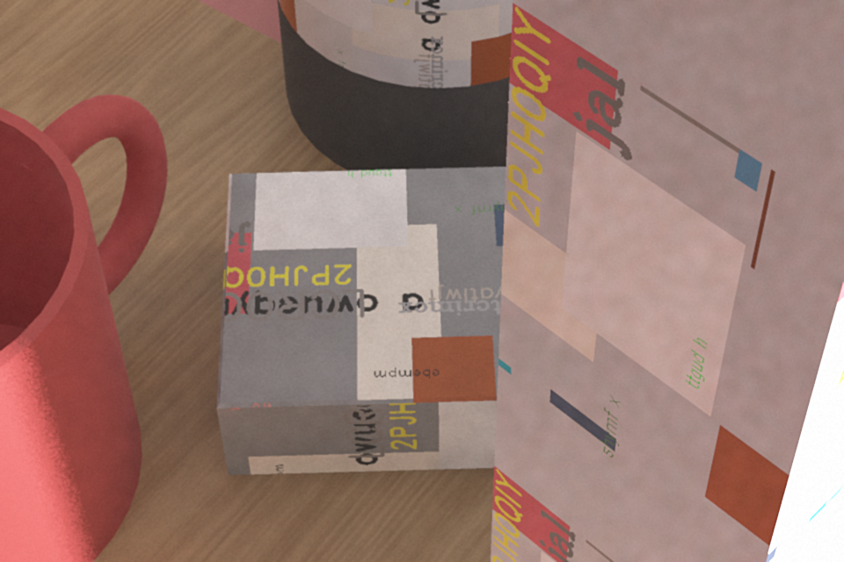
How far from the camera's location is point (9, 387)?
0.36m

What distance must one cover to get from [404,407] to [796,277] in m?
0.21

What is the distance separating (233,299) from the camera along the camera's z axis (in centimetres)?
42.9

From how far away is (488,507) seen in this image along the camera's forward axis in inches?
16.81

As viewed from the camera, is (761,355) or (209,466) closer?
(761,355)

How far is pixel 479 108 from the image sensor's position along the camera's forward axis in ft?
1.53

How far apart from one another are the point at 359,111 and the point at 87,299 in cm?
12.3

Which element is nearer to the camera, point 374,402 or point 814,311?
point 814,311

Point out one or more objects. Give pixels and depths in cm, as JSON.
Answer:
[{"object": "box", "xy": [361, 320], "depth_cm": 42.5}]

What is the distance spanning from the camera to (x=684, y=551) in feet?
0.90

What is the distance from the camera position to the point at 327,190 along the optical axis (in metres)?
0.45

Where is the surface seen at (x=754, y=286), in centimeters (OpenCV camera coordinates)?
(4.1, 0.1, 22.1)

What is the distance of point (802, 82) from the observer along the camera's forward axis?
0.19 meters

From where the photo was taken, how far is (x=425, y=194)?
0.45m

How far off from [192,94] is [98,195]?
4.4 centimetres

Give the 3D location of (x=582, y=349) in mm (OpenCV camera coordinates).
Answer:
(23, 10, 260)

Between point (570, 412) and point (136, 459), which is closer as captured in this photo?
point (570, 412)

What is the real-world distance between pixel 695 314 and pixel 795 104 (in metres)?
0.04
